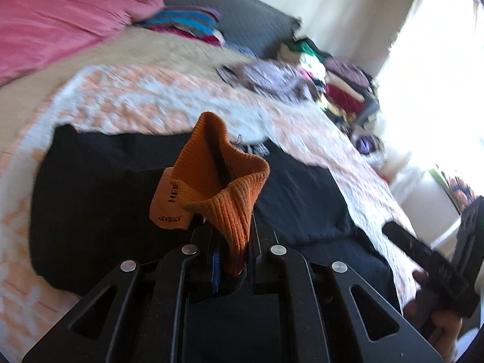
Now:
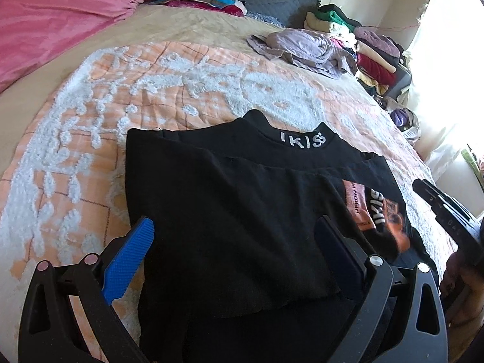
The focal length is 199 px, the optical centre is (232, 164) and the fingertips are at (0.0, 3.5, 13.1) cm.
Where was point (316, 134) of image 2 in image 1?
[258, 145]
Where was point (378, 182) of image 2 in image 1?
[317, 185]
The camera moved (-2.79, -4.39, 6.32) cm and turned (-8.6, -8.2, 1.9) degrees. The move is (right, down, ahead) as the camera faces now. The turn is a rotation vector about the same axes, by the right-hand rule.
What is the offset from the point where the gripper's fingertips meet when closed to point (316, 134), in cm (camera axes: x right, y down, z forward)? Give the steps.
Same point in image 1: (258, 145)
Lens distortion: too large to triangulate
Depth by eye ≈ 27.2 cm
Right of the camera ≈ 12.3 cm
Down from the camera ≈ -4.4 cm
From the fingertips = (right, down, depth) − fingertips = (12.3, -4.4, 27.2) − (0.0, 3.5, 13.1) = (12.3, -7.9, 14.1) cm
Is that point where the fingertips would close? no
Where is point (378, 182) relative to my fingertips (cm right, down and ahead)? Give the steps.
Same point in image 1: (317, 185)
Lens distortion: too large to triangulate
Depth by eye ≈ 25.6 cm
Right of the camera ≈ 23.4 cm
Down from the camera ≈ 2.9 cm
From the fingertips = (right, down, depth) − fingertips = (23.4, 2.9, 25.6) − (0.0, 3.5, 13.1) = (23.4, -0.6, 12.5) cm
Is that point where the fingertips would close? no
